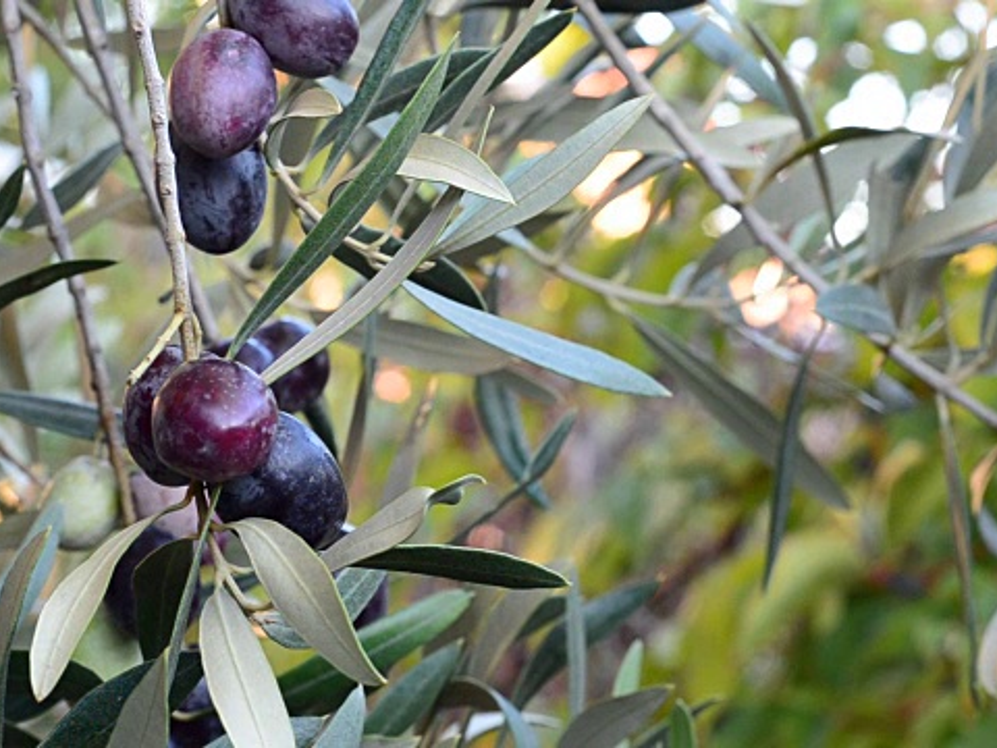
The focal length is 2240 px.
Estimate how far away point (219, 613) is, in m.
0.356
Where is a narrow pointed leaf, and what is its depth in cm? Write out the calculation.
Position in the image: (347, 202)
Opposite edges: (235, 348), (447, 57)
Span in pixels = √((447 - 235)² + (348 - 57)²) = 360 px
Real span ≈ 5.7 cm
Distance = focal length · real span / span in pixels = 2240 · 5.7 / 360 = 35.5 cm
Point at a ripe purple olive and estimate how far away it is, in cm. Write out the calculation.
Position in the image: (144, 418)
Opposite edges: (150, 478), (167, 345)
Span in pixels = √((167 - 150)² + (478 - 345)²) = 134 px
Real span ≈ 2.2 cm
Distance = focal length · real span / span in pixels = 2240 · 2.2 / 134 = 36.8 cm
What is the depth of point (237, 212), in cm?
40.7
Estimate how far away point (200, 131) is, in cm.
38.2
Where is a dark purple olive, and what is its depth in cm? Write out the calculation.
Position in the image: (291, 487)
Opposite edges: (225, 483), (347, 495)
Span in pixels = √((347 - 225)² + (495 - 483)²) = 123 px
Real span ≈ 2.0 cm
Distance = focal length · real span / span in pixels = 2240 · 2.0 / 123 = 36.4 cm
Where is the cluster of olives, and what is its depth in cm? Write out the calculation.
Position in the image: (239, 433)
Opposite edges: (148, 368), (347, 505)
Span in pixels = √((347 - 148)² + (505 - 368)²) = 242 px
Real span ≈ 3.9 cm
Distance = focal length · real span / span in pixels = 2240 · 3.9 / 242 = 36.1 cm
